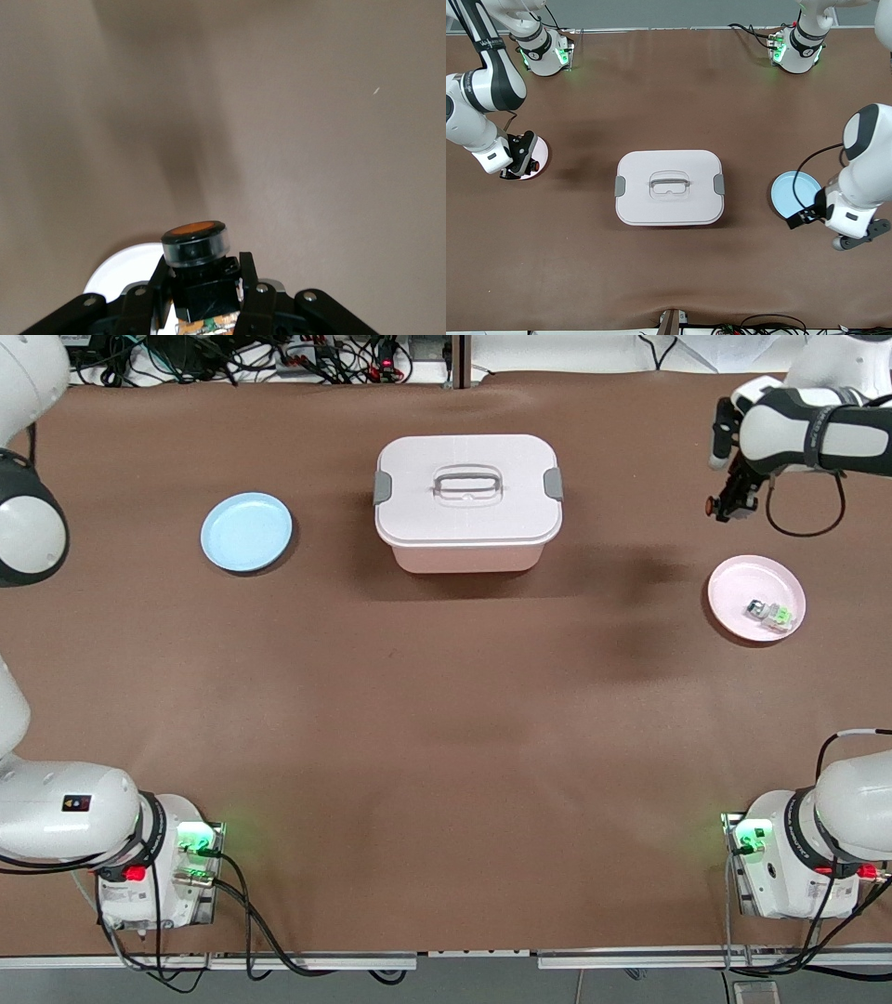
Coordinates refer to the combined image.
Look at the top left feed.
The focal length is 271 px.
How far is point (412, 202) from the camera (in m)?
0.306
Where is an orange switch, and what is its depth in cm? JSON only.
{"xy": [195, 247], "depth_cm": 12.6}
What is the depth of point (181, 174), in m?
0.312
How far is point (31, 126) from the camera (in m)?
0.314
